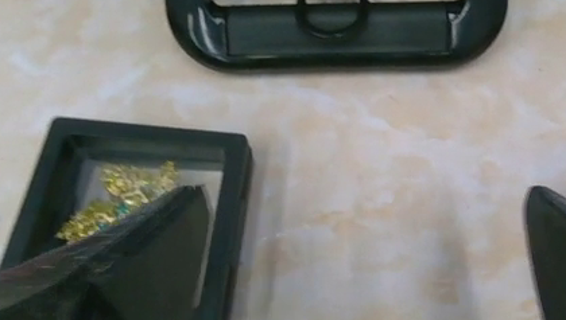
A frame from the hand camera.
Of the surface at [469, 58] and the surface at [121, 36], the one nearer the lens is the surface at [469, 58].
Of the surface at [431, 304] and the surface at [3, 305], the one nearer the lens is the surface at [3, 305].
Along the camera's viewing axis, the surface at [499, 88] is 9.1 inches out.
